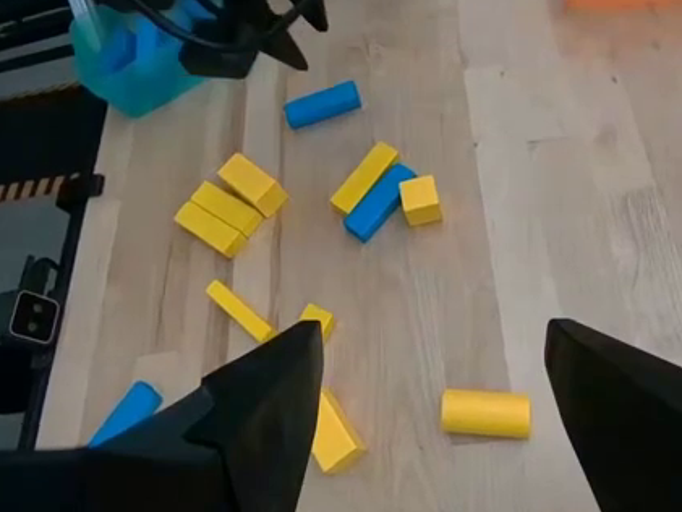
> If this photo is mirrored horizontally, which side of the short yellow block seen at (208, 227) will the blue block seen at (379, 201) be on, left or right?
left
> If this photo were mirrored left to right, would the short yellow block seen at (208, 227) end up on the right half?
yes
